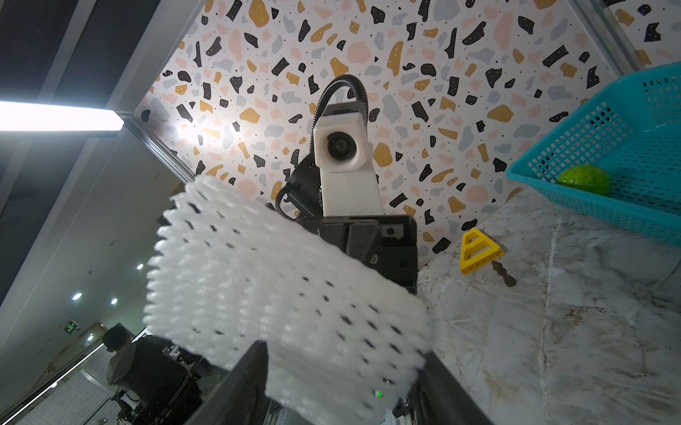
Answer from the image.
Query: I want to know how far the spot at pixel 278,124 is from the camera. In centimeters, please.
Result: ~73.6 centimeters.
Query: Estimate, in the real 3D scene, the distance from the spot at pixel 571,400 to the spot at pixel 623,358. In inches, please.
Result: ~2.9 inches.
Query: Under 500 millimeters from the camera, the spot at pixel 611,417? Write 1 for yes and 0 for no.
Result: 1
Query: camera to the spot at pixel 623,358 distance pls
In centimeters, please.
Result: ~28.3 centimeters.
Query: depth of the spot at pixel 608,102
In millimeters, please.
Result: ~481 millimeters.
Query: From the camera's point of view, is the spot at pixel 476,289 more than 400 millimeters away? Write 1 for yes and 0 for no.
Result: 1
